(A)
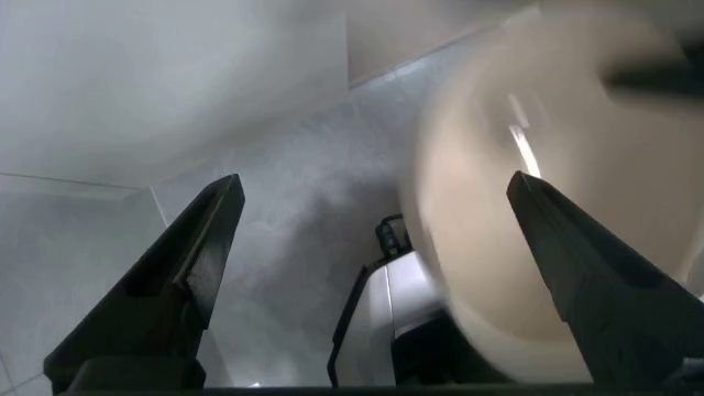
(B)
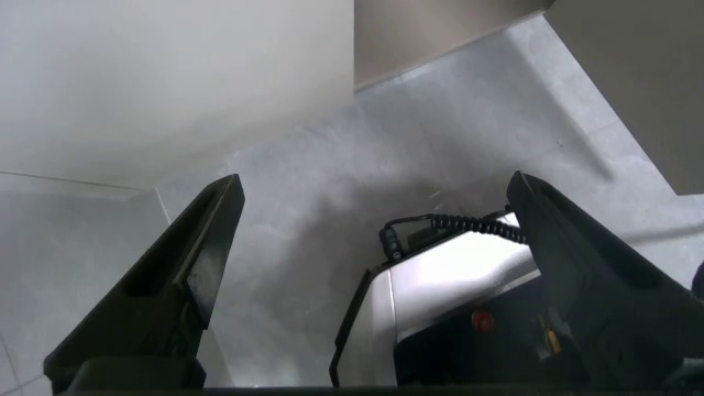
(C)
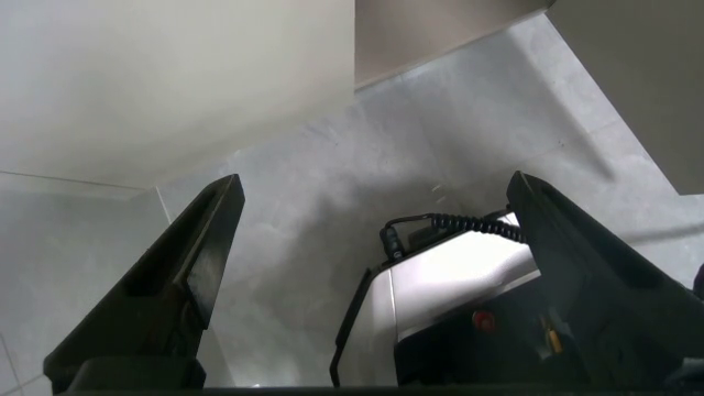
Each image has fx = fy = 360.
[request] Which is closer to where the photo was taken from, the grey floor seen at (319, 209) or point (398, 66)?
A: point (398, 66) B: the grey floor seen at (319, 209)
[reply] A
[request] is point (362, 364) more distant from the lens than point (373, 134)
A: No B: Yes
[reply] A
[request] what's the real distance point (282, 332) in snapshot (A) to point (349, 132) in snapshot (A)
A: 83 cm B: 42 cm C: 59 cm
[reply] B
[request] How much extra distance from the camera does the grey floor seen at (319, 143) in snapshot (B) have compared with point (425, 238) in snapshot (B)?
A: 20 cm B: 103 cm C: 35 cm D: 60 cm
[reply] A
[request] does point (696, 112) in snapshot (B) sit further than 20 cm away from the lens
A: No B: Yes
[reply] B
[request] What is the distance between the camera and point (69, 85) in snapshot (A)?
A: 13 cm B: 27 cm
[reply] B
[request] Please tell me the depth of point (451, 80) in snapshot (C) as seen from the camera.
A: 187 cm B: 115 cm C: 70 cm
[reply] C
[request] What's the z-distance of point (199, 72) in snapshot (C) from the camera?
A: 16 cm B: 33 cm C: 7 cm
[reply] B
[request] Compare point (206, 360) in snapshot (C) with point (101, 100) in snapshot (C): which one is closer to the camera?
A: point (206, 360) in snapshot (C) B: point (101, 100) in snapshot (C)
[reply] B
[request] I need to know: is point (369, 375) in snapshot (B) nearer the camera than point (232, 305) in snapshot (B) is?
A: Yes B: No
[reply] A
